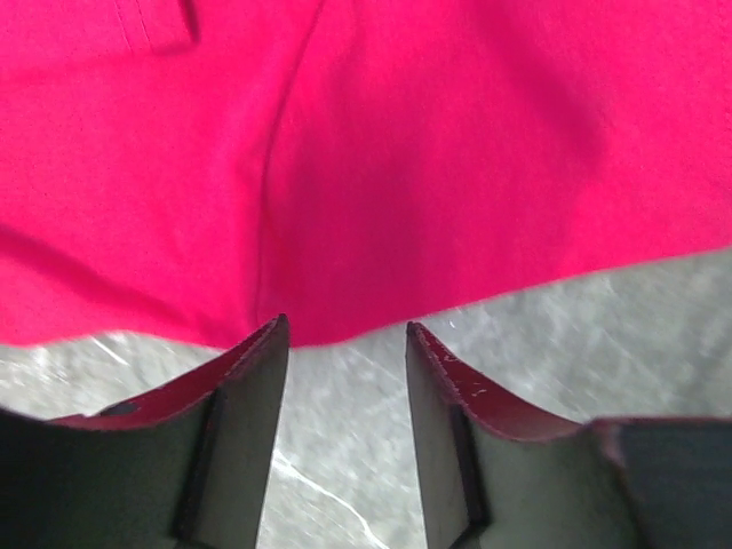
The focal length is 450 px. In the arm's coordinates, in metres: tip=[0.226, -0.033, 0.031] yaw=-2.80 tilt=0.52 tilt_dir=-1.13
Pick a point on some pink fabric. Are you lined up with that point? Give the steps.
Pink fabric: at (351, 168)
Spot straight below the gripper: (353, 301)
Gap right in the image ≈ 0.000 m
Gap up in the image ≈ 0.050 m
Image right, in the arm's axes = (cos(yaw), sin(yaw)) = (cos(-2.80), sin(-2.80)) = (-0.942, -0.335)
Image up, in the arm's axes = (-sin(yaw), cos(yaw)) = (0.335, -0.942)
Move = gap right × image right + gap up × image up = 0.000 × (-0.942, -0.335) + 0.050 × (0.335, -0.942) = (0.017, -0.047) m
New position = tip + move = (0.226, -0.033) + (0.017, -0.047) = (0.243, -0.080) m
Distance to move = √(0.017² + (-0.047)²) = 0.050 m
Lined up (within 0.02 m)? 0.050 ≥ 0.02, so no
